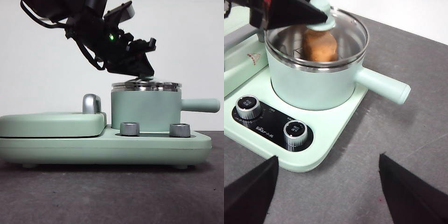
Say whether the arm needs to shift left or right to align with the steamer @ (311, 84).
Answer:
Left.
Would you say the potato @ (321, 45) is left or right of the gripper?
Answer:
Left.
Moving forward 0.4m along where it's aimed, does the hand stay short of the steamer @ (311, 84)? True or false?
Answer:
False.
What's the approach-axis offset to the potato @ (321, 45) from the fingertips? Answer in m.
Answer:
Around 0.229m.
